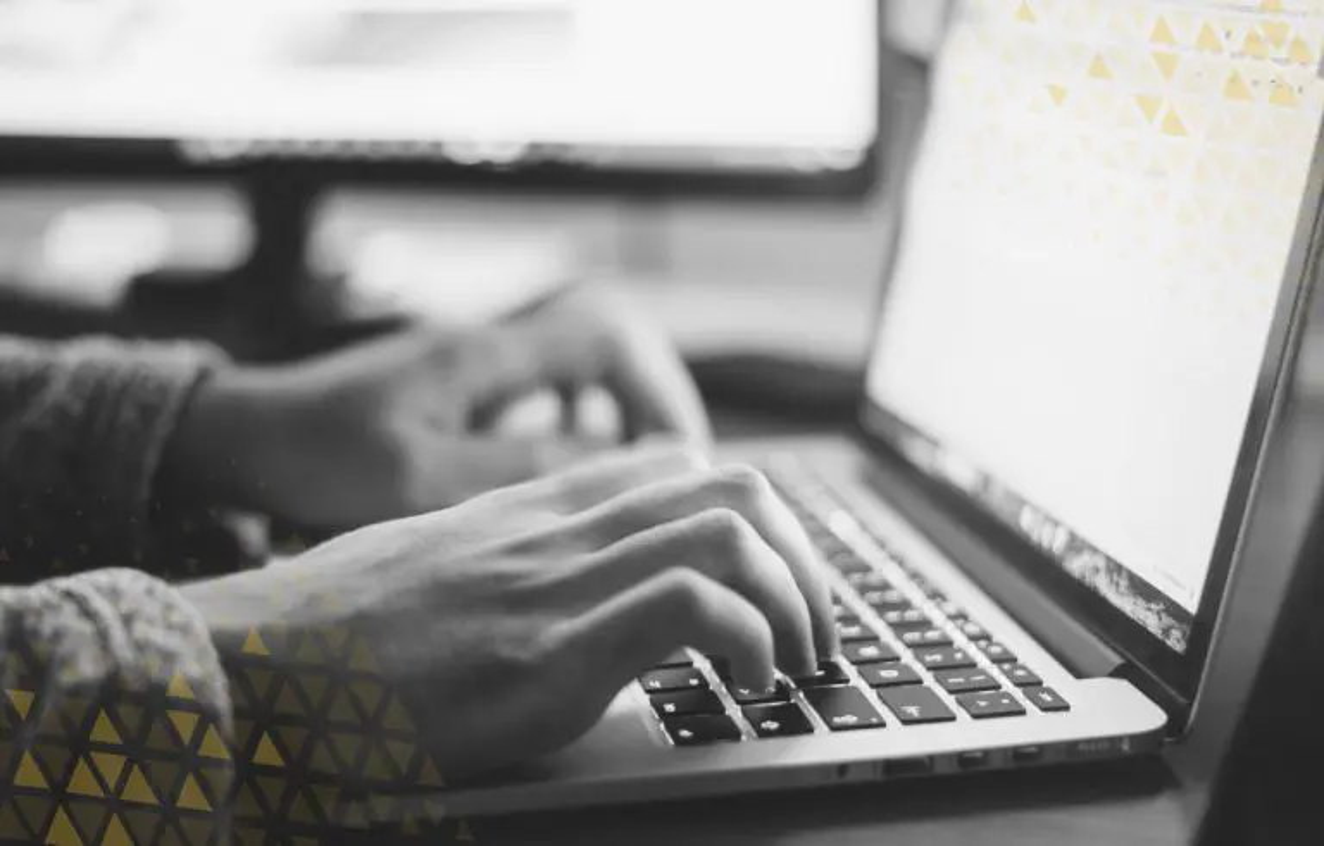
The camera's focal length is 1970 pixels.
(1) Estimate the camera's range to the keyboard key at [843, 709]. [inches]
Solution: about 19.8 inches
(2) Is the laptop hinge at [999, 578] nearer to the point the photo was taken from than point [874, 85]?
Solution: yes
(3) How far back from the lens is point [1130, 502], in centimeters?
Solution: about 53.8 centimeters
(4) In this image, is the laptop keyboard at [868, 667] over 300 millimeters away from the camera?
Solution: yes
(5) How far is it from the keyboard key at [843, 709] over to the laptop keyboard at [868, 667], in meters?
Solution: about 0.026 meters
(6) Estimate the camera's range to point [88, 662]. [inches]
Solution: about 18.1 inches
